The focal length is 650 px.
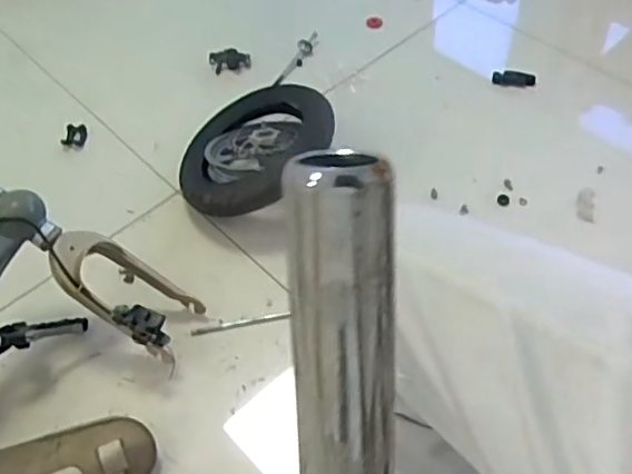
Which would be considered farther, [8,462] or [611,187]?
[611,187]

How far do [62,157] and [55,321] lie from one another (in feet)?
1.253

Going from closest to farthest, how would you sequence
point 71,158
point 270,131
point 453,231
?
point 453,231
point 270,131
point 71,158

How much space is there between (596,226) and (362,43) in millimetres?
943

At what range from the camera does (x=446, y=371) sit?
0.411 meters

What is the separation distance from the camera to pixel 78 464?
815 millimetres

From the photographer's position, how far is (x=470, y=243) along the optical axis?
44.3 cm

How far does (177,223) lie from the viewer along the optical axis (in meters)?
1.125

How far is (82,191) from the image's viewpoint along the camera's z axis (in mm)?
1196

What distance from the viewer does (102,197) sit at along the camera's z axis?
1187mm

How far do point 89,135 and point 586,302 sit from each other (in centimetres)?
109.1

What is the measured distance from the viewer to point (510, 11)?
4.900 ft

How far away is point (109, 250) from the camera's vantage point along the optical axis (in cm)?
93.8

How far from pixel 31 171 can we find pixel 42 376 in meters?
0.432

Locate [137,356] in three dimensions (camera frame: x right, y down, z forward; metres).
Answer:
(-0.270, 0.181, 0.982)

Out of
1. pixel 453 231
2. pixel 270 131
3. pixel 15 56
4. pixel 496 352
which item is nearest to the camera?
pixel 496 352

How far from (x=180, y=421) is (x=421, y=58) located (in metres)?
0.847

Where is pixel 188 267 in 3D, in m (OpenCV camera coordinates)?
(-0.211, 0.051, 1.074)

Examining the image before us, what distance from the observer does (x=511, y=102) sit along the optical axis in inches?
50.79

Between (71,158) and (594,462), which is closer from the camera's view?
(594,462)

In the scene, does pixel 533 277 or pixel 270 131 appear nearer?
pixel 533 277

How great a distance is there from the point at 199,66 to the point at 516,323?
1.080 meters

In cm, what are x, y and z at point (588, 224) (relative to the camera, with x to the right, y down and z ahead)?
(45.0, -2.1, 107.4)
